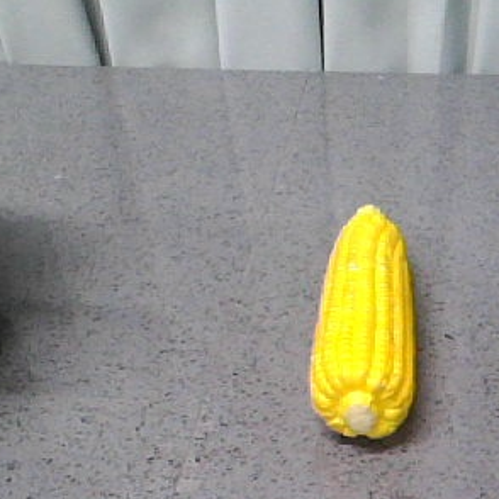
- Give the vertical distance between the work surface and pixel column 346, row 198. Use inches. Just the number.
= 0.0
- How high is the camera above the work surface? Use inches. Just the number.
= 11.4
